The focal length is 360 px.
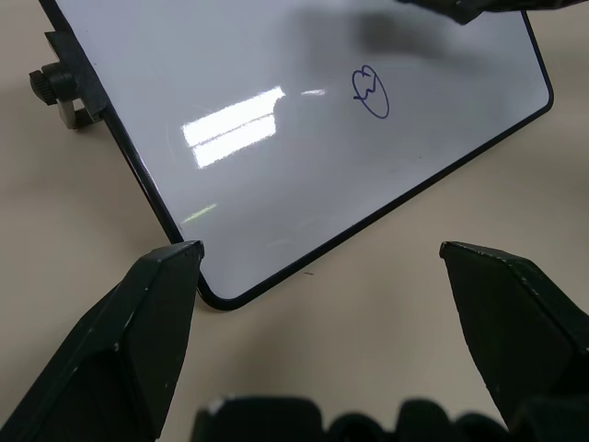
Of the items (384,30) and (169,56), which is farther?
(384,30)

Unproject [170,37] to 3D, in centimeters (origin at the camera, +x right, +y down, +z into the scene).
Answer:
(-5.3, -7.9, 15.2)

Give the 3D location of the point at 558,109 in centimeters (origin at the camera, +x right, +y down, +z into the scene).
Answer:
(20.4, -8.8, 27.6)

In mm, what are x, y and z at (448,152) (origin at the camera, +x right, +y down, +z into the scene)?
(91, -42, 213)

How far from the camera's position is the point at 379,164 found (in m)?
0.192

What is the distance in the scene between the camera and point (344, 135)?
0.185m

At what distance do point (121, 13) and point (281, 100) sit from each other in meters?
0.074

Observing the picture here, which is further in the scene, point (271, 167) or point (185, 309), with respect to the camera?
point (271, 167)

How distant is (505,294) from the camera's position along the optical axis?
75 mm

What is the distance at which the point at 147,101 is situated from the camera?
0.147 m

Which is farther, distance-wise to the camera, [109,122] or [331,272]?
[331,272]

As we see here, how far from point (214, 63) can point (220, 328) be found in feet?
0.382

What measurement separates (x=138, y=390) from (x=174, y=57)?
136 millimetres

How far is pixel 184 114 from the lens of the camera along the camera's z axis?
15.3 centimetres

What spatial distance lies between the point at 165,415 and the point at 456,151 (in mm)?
206

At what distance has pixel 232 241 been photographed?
6.23 inches

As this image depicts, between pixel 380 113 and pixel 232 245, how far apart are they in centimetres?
10.7

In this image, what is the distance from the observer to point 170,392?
77 millimetres

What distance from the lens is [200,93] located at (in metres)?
0.156

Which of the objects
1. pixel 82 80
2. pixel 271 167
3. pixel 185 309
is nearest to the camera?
pixel 185 309

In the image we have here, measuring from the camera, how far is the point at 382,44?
0.197 m

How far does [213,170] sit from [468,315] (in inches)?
4.44

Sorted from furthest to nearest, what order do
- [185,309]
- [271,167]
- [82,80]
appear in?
[271,167] > [82,80] > [185,309]
